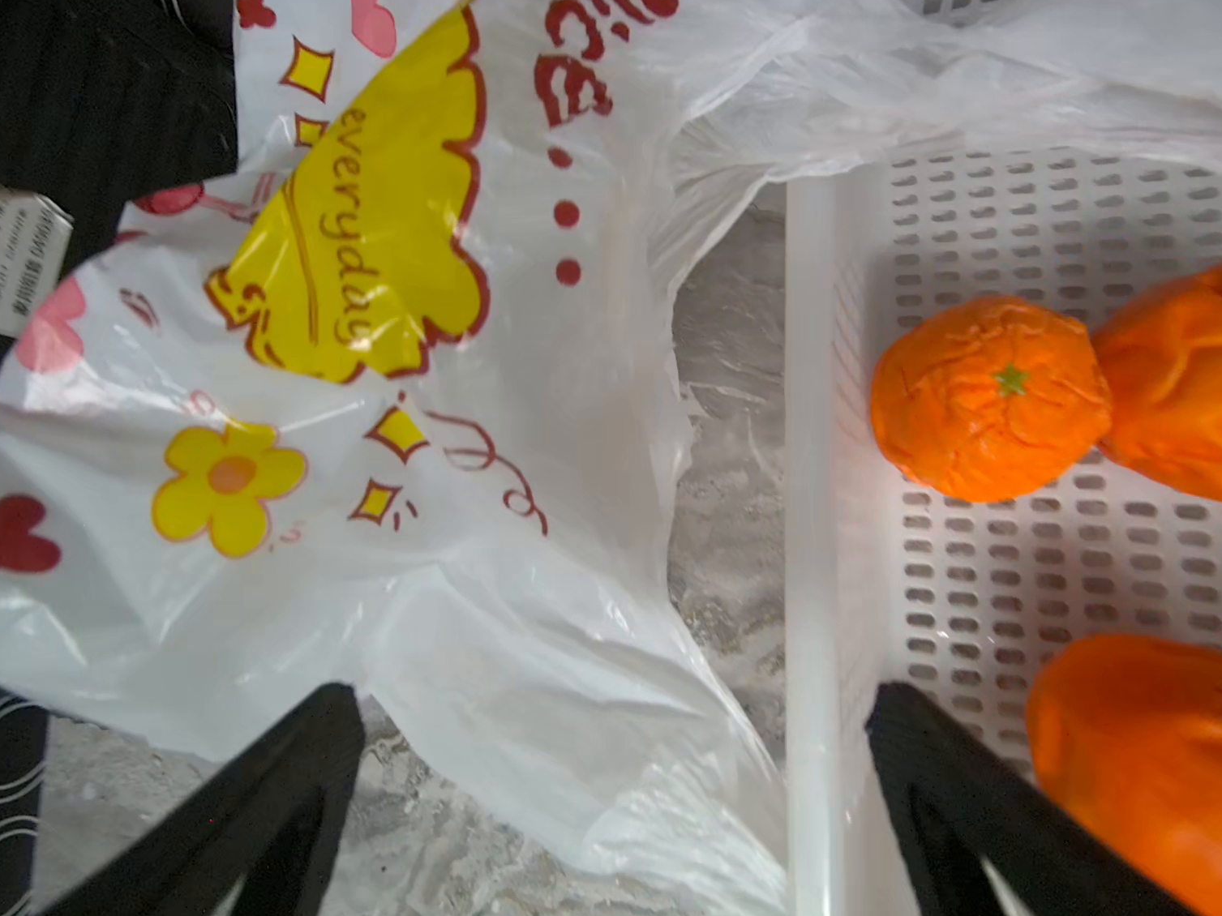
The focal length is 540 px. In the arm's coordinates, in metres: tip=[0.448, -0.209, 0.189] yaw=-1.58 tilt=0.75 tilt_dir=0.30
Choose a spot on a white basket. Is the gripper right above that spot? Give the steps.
White basket: pixel (939, 591)
Spot straight below the gripper: (716, 614)
Offset right in the picture ≈ 0.095 m
Offset up in the picture ≈ 0.011 m
Picture right, in the arm's axes = (cos(yaw), sin(yaw)) = (cos(-1.58), sin(-1.58)) = (-0.009, -1.000)
Picture up, in the arm's axes = (-sin(yaw), cos(yaw)) = (1.000, -0.009)
Move = offset right * picture right + offset up * picture up = 0.095 * (-0.009, -1.000) + 0.011 * (1.000, -0.009) = (0.010, -0.095) m
Target = tip + move = (0.448, -0.209) + (0.010, -0.095) = (0.458, -0.304) m
Distance to move = sqrt(0.010^2 + (-0.095)^2) = 0.096 m
Lined up (within 0.02 m)? 0.096 >= 0.02, so no
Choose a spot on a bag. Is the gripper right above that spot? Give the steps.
Bag: pixel (199, 507)
Spot straight below the gripper: (716, 614)
Offset right in the picture ≈ -0.122 m
Offset up in the picture ≈ 0.038 m
Picture right, in the arm's axes = (cos(yaw), sin(yaw)) = (cos(-1.58), sin(-1.58)) = (-0.009, -1.000)
Picture up, in the arm's axes = (-sin(yaw), cos(yaw)) = (1.000, -0.009)
Move = offset right * picture right + offset up * picture up = -0.122 * (-0.009, -1.000) + 0.038 * (1.000, -0.009) = (0.039, 0.122) m
Target = tip + move = (0.448, -0.209) + (0.039, 0.122) = (0.487, -0.087) m
Distance to move = sqrt(0.039^2 + 0.122^2) = 0.128 m
Lined up (within 0.02 m)? 0.128 >= 0.02, so no
